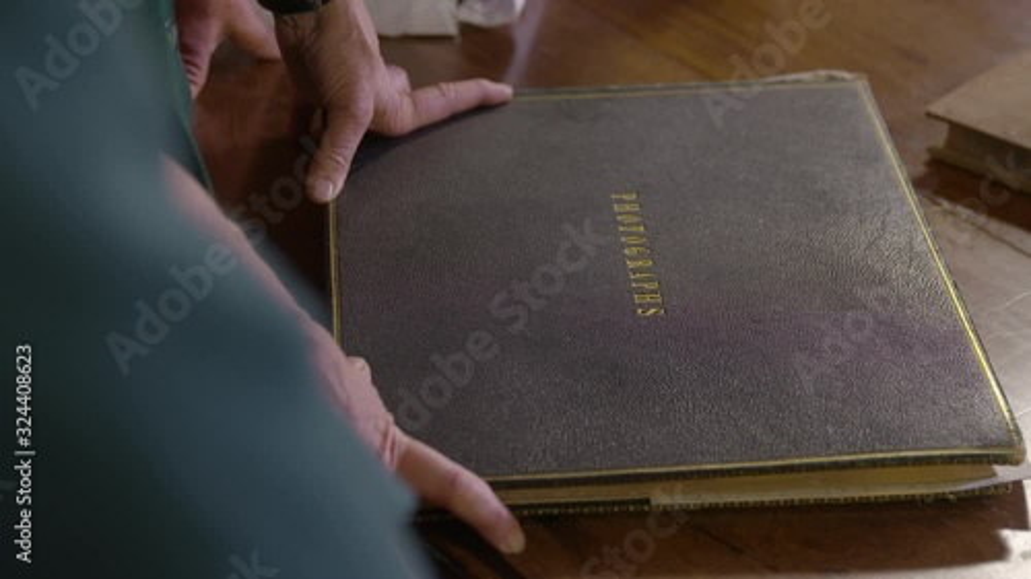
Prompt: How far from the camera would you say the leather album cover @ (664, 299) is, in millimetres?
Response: Roughly 1087 mm from the viewpoint.

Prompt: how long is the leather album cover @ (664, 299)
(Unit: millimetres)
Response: It comes to about 370 mm.

